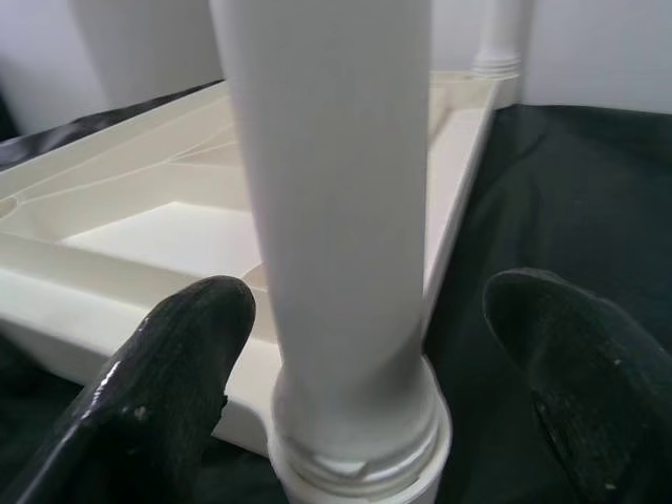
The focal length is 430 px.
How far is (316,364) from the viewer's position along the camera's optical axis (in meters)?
0.078

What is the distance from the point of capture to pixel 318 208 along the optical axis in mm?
65

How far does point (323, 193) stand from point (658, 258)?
0.223 meters

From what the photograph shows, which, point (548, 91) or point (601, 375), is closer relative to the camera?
point (601, 375)

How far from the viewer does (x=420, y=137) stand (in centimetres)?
6.3

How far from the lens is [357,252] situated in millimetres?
65

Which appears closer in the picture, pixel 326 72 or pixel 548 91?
pixel 326 72

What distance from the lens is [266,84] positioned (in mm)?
60

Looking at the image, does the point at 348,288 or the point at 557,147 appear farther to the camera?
the point at 557,147

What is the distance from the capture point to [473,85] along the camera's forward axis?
44.2 cm

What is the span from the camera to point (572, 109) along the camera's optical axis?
0.415 m

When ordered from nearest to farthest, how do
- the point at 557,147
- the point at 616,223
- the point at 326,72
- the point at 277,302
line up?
the point at 326,72
the point at 277,302
the point at 616,223
the point at 557,147

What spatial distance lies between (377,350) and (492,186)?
9.86 inches

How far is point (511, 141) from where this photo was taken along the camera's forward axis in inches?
14.41

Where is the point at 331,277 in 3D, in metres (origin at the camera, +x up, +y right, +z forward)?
(-0.005, -0.001, 0.069)

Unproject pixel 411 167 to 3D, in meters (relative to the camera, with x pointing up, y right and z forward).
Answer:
(0.012, 0.011, 0.062)

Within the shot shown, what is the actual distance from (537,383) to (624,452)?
0.020m

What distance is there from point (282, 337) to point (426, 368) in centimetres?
3.5

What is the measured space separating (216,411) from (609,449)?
6.5 centimetres

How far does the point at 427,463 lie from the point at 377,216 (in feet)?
0.195

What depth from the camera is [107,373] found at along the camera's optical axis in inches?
2.38

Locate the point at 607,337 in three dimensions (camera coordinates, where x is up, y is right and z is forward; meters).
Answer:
(-0.014, 0.042, 0.065)

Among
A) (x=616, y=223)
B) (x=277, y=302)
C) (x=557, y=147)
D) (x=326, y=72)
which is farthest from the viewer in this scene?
(x=557, y=147)
